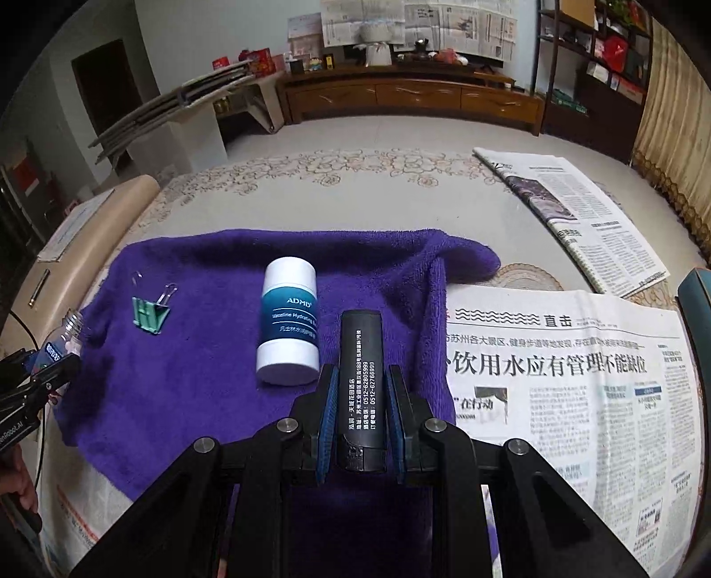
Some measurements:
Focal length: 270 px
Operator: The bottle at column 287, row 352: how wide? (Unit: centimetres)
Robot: approximately 3 cm
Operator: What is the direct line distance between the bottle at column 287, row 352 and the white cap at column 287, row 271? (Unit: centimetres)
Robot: approximately 6 cm
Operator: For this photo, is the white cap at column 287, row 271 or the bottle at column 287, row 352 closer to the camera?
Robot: the bottle
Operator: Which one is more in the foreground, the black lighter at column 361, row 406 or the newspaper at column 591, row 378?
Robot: the black lighter
